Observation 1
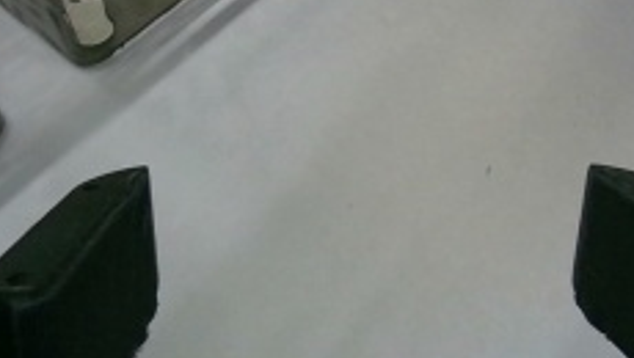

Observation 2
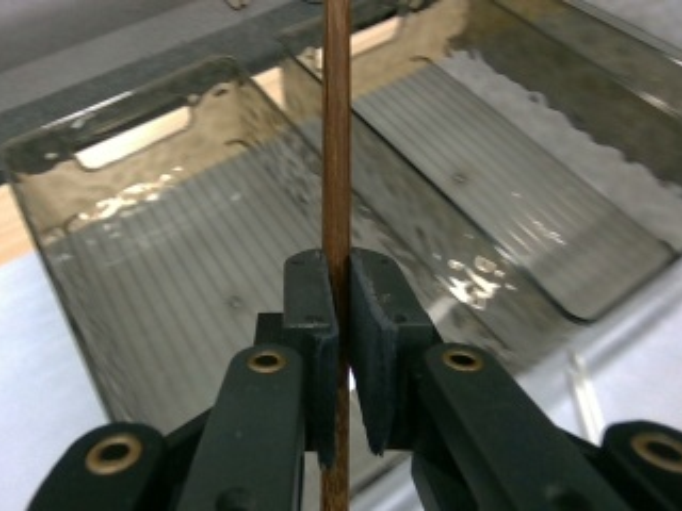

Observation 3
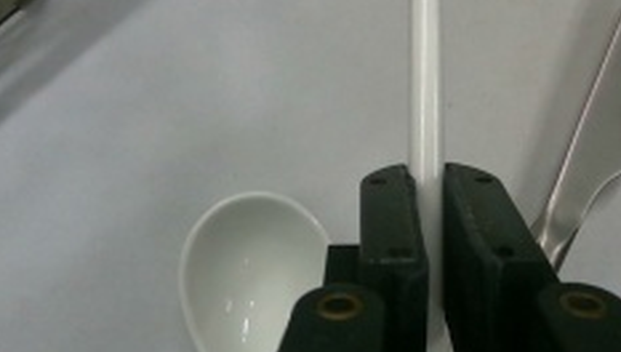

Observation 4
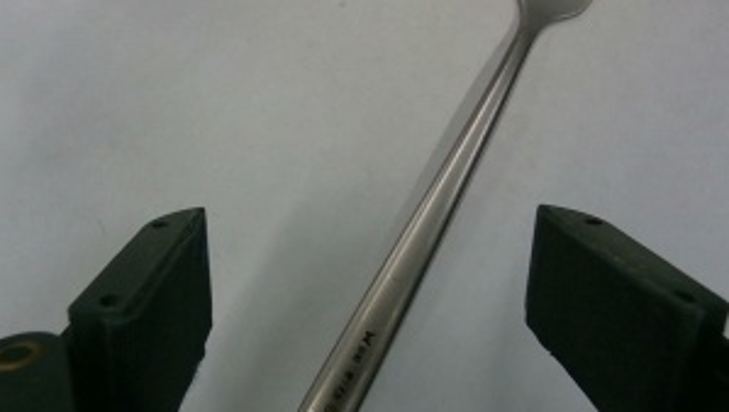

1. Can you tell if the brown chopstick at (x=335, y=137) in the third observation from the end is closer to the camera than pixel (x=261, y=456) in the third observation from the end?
no
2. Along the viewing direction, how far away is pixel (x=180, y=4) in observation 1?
The camera's distance to pixel (x=180, y=4) in observation 1 comes out to 26.1 centimetres.
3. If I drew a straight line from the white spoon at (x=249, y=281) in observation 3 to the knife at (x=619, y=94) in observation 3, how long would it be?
In the real scene, the white spoon at (x=249, y=281) in observation 3 and the knife at (x=619, y=94) in observation 3 are separated by 12.7 centimetres, point to point.
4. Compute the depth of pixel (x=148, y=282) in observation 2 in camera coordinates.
Judging by eye, pixel (x=148, y=282) in observation 2 is 29.0 centimetres from the camera.
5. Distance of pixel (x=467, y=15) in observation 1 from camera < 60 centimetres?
yes
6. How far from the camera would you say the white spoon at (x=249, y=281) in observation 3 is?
The estimated depth of the white spoon at (x=249, y=281) in observation 3 from the camera is 17.3 centimetres.
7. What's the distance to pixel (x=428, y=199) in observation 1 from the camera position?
From where the picture was taken, pixel (x=428, y=199) in observation 1 is about 22.8 centimetres away.
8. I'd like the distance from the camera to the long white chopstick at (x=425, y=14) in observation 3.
The distance from the camera to the long white chopstick at (x=425, y=14) in observation 3 is 9.7 centimetres.
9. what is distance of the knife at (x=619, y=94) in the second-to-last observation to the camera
The knife at (x=619, y=94) in the second-to-last observation is at a depth of 17.0 centimetres.
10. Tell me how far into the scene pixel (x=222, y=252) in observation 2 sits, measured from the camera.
Pixel (x=222, y=252) in observation 2 lies at roughly 30.5 centimetres from the camera.
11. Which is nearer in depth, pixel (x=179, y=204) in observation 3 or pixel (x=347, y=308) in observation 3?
Pixel (x=179, y=204) in observation 3 and pixel (x=347, y=308) in observation 3 differ in depth, and the closer of them is pixel (x=347, y=308) in observation 3.
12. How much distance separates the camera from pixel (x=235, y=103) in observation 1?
The z-distance from the camera to pixel (x=235, y=103) in observation 1 is 24.1 centimetres.
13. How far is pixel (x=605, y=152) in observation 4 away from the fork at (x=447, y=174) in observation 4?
The real-world distance between pixel (x=605, y=152) in observation 4 and the fork at (x=447, y=174) in observation 4 is approximately 4.3 centimetres.
